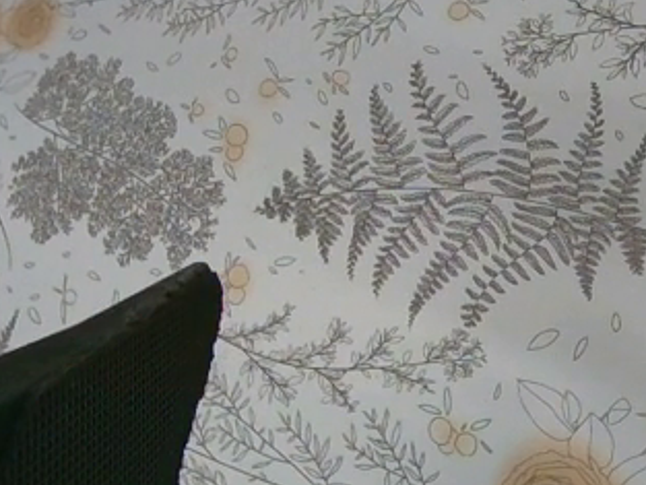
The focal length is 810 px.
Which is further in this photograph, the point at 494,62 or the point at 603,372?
the point at 494,62

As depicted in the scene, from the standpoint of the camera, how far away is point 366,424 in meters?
0.306

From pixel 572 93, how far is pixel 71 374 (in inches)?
9.06

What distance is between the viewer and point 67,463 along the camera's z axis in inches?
3.97

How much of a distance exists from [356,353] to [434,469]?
0.051 m

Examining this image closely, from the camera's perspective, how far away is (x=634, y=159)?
0.271 m

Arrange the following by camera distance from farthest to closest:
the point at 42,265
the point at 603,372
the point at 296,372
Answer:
1. the point at 42,265
2. the point at 296,372
3. the point at 603,372

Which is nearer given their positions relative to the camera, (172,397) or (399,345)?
(172,397)

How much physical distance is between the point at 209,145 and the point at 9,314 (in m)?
0.124

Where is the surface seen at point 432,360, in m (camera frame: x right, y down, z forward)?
(0.040, 0.043, 0.298)

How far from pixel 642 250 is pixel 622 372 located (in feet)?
0.137

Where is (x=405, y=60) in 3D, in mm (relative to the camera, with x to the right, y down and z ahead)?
(33, -72, 319)

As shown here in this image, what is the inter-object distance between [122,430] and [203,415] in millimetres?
230

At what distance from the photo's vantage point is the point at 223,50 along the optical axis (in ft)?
1.187

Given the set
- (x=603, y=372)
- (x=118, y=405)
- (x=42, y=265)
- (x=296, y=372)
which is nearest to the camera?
(x=118, y=405)

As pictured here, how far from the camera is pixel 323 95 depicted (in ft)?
1.099

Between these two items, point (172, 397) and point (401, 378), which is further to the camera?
point (401, 378)

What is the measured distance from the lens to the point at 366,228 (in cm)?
31.7

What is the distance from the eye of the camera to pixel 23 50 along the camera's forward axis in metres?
0.418

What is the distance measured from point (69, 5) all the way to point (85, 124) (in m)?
0.065

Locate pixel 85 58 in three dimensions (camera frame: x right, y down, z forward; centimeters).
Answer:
(-11.0, -8.7, 39.9)

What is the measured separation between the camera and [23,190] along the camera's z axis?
404mm

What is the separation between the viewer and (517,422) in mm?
280
